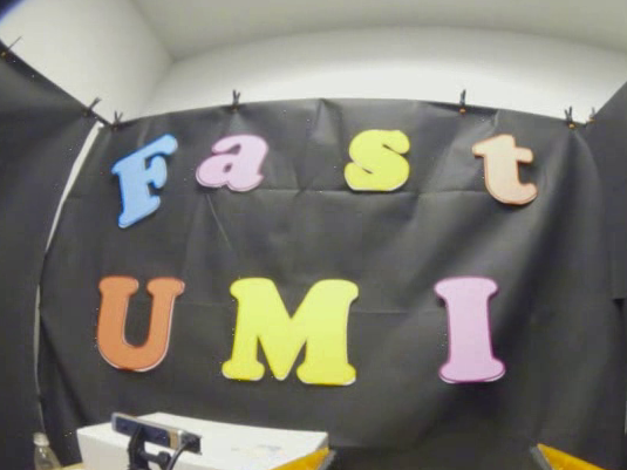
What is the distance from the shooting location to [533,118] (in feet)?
3.61

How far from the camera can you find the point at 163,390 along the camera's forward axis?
2.953 ft

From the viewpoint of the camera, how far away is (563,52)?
1.59m

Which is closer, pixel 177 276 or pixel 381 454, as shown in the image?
pixel 381 454

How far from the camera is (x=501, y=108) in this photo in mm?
1153

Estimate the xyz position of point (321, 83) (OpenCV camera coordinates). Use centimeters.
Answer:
(-0.9, -77.4, 158.3)

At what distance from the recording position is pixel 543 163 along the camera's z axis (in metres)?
1.01

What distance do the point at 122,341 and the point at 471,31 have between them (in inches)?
91.32

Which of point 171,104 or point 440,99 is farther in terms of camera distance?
point 171,104

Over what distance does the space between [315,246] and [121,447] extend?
0.74m

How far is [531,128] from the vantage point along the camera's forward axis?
1083mm

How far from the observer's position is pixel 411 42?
1.72 m

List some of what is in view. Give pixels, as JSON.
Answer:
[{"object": "microwave", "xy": [230, 453]}]

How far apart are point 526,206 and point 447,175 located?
0.26 metres

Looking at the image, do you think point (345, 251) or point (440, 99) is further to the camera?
point (440, 99)

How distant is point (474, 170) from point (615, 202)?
44.2cm

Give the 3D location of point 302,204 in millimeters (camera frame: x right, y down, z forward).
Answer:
(-34, -102, 1105)

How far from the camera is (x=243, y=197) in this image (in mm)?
1144
